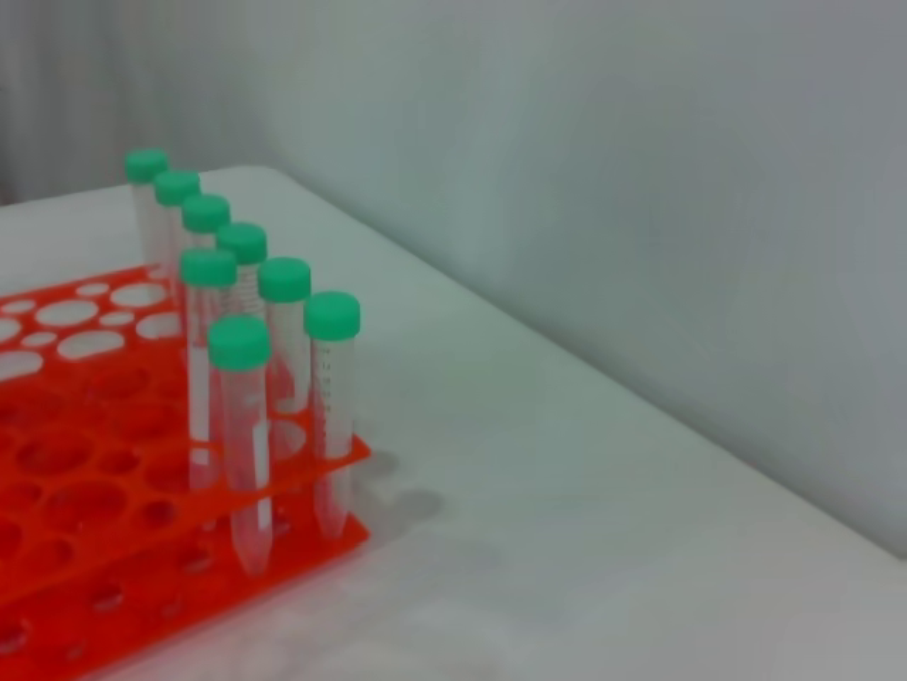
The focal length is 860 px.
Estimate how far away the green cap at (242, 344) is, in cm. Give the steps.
Physical size ≈ 1.9 cm
Endpoints: (209, 344), (269, 344)
Size in pixels = 269 - 209 = 60 px
Depth = focal length · physical size / size in pixels = 860 · 1.9 / 60 = 27.2 cm
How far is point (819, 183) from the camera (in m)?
0.363
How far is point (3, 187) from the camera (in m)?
1.413
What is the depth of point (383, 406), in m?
0.456
